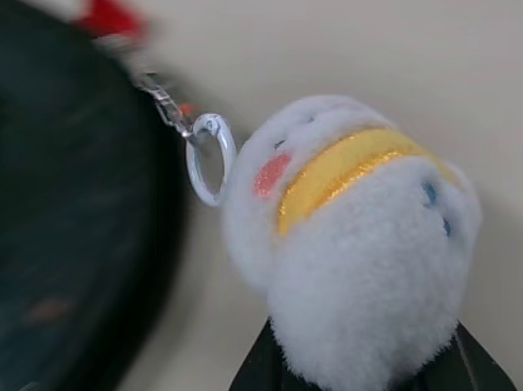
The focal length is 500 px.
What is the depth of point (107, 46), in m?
0.15
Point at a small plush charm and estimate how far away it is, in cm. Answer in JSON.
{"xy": [350, 224], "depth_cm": 6.5}
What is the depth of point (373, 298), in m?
0.06
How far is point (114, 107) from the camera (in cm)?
14.2
